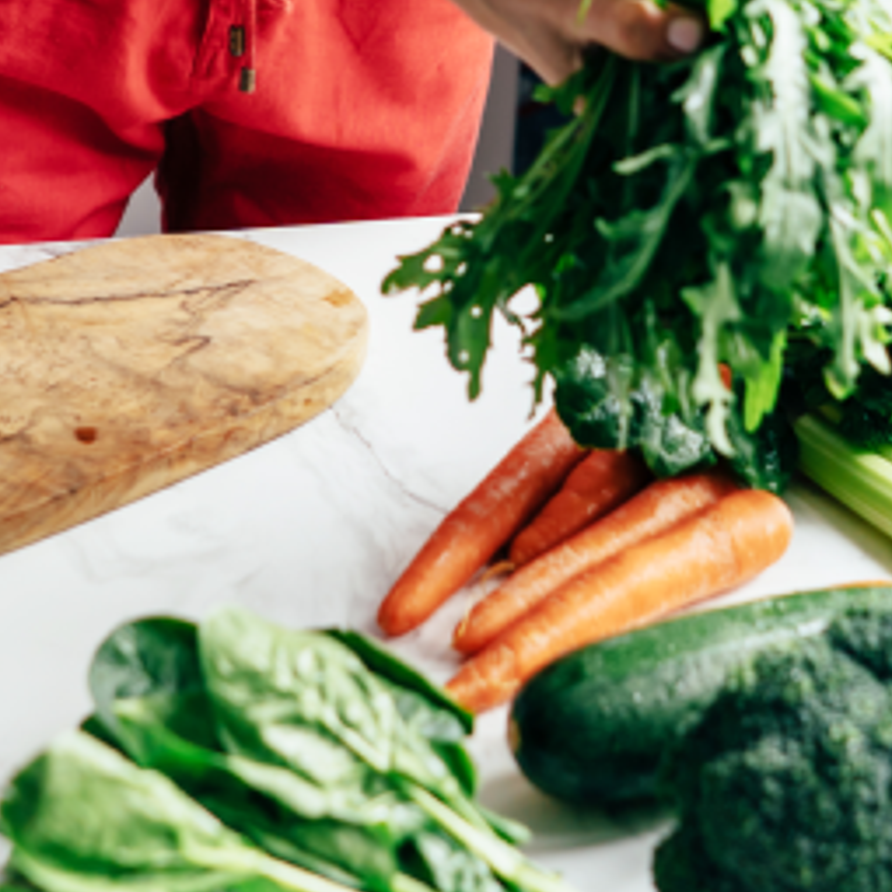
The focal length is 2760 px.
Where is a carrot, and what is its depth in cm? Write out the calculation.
Position in the image: (634, 592)
Endpoints: (449, 690), (785, 508)
Size in the image = sqrt((785 - 449)^2 + (690 - 508)^2) = 382 px
True size: about 15.6 cm
Depth = focal length * true size / size in the image = 2760 * 15.6 / 382 = 112.7 cm
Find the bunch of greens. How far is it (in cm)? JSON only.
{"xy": [274, 862], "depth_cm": 91.7}
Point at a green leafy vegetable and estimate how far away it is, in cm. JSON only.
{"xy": [729, 176], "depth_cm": 98.4}
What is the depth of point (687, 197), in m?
0.989
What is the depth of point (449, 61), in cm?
151.8
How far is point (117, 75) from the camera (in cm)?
140.2
